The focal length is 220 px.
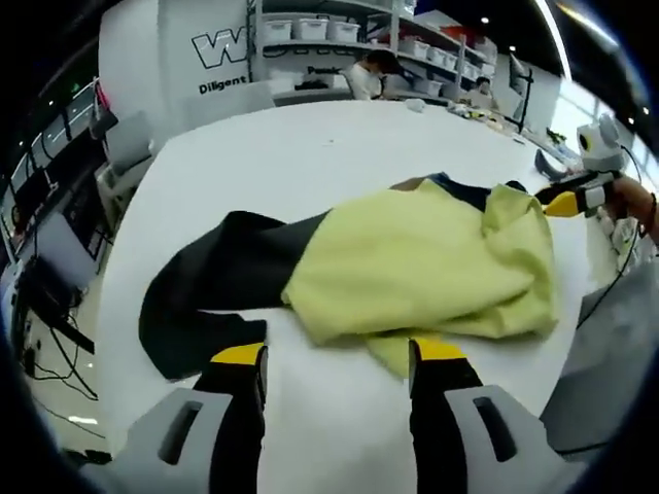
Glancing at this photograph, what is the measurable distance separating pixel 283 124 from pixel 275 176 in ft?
1.20

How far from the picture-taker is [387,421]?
0.12 meters

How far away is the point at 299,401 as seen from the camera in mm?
126

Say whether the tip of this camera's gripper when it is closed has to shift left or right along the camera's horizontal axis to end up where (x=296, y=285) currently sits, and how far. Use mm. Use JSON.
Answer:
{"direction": "left", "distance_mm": 31}

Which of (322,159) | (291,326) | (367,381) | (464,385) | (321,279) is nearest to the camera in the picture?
(464,385)

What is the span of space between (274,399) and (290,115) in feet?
2.63

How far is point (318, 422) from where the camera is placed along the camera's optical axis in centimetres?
11.6

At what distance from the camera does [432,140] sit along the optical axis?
0.53 meters

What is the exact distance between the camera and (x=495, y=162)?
484 mm

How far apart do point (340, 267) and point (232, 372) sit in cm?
14.4

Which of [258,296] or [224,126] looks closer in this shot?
[258,296]

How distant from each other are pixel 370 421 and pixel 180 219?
33.7cm

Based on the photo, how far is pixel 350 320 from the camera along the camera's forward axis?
0.15m

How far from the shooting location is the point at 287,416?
11.8 centimetres

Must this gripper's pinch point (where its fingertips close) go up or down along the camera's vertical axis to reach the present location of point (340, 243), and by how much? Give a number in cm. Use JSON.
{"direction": "up", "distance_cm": 5.4}

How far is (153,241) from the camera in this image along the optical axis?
233 mm

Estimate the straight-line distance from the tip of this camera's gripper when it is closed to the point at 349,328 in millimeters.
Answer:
26

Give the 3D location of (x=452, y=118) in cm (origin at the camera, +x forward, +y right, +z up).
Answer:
(88.6, 62.2, 67.4)

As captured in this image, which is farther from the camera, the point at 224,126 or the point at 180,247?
the point at 224,126

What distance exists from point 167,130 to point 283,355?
254.4 cm

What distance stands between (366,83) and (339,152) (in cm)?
140.4

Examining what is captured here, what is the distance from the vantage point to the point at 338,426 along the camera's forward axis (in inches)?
4.49

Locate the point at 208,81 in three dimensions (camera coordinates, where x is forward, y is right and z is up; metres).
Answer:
(1.511, -1.334, 1.737)

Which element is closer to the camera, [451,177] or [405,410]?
[405,410]

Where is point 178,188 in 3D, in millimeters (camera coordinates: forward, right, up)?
(329, -298, 110)

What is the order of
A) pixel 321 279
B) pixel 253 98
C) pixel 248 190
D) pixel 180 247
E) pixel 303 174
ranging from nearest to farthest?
pixel 321 279, pixel 180 247, pixel 248 190, pixel 303 174, pixel 253 98

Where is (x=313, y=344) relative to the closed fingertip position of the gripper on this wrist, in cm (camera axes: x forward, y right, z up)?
(3.5, -1.4, -2.7)
